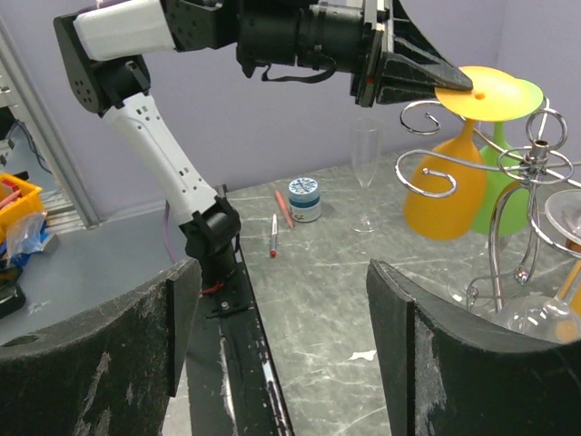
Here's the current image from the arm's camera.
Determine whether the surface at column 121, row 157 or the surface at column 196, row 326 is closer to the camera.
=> The surface at column 196, row 326.
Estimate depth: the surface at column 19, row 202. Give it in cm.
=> 85 cm.
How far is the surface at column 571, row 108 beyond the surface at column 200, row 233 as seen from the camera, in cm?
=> 19 cm.
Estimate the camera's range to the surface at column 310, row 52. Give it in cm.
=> 35 cm.
